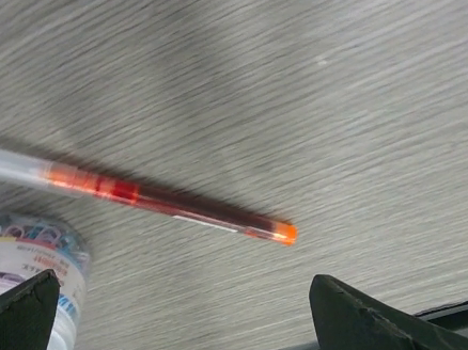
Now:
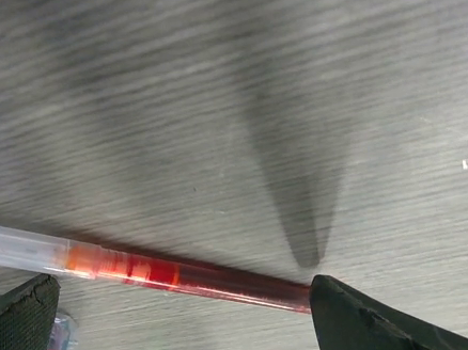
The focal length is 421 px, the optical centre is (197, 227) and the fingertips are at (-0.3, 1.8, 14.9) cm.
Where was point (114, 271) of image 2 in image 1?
[85, 187]
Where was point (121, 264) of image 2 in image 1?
[90, 181]
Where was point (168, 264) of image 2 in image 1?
[129, 184]
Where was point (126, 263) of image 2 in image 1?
[94, 180]
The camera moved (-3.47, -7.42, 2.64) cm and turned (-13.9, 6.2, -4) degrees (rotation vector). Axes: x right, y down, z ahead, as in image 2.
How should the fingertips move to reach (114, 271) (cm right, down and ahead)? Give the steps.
Same point in image 1: (85, 187)
Lens distortion: small
Corrected for the turn = (85, 187) rotated by (13.9, -6.2, 4) degrees = (33, 65)
Parallax in y = 65 - 271 = -206 px
Pixels from centre = 65 - 227 = -162 px
Depth = (focal length · move down - pixels from centre · move ahead) / parallax = (421 · (-7.42) - (-162) · 2.64) / (-206) = (-3123.82 - (-427.68)) / (-206) = -2696.14 / (-206) = 13.1 cm
Right of the camera = (x - centre x) · depth / focal length = (114 - 197) · 13.1 / 421 = -2.6 cm
Down from the camera = (y - centre y) · depth / focal length = (271 - 227) · 13.1 / 421 = 1.4 cm
From the fingertips = (right, down, depth) - fingertips = (-2.6, 1.4, 13.1) - (-0.3, 1.8, 14.9) = (-2.3, -0.4, -1.8) cm
Between the fingers? maybe
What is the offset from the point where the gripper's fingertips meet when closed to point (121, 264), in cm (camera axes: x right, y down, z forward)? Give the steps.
Same point in image 1: (90, 181)
Lens distortion: small
Corrected for the turn = (90, 181) rotated by (13.9, -6.2, 4) degrees = (39, 59)
Parallax in y = 59 - 264 = -205 px
Pixels from centre = 59 - 227 = -168 px
Depth = (focal length · move down - pixels from centre · move ahead) / parallax = (421 · (-7.42) - (-168) · 2.64) / (-205) = (-3123.82 - (-443.52)) / (-205) = -2680.3 / (-205) = 13.1 cm
Right of the camera = (x - centre x) · depth / focal length = (121 - 197) · 13.1 / 421 = -2.4 cm
Down from the camera = (y - centre y) · depth / focal length = (264 - 227) · 13.1 / 421 = 1.2 cm
From the fingertips = (right, down, depth) - fingertips = (-2.4, 1.2, 13.1) - (-0.3, 1.8, 14.9) = (-2.1, -0.6, -1.8) cm
Between the fingers? no
